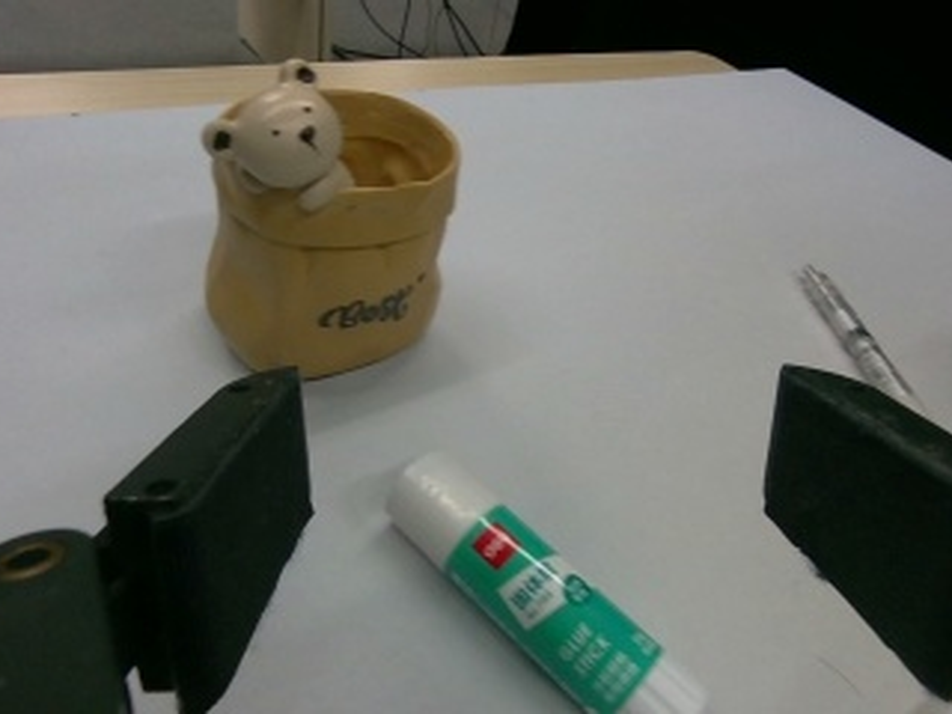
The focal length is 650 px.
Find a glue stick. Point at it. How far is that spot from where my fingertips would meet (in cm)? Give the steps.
Where the fingertips would meet: pixel (542, 400), depth ≈ 11.4 cm
Glue stick: pixel (599, 655), depth ≈ 15.7 cm
Forward = object depth − fingertip depth = 15.7 − 11.4 = 4.3 cm
Right of the fingertips ≈ 1.8 cm
Down from the fingertips ≈ 6.6 cm
Distance = √(forward² + right² + down²) = √(4.3² + 1.8² + 6.6²) = 8.1 cm
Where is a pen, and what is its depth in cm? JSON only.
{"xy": [867, 352], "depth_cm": 29.9}
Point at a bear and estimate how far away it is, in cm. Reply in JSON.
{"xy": [281, 138], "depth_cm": 15.9}
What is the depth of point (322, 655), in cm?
16.6
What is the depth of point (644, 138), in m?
0.448
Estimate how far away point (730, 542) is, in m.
0.217
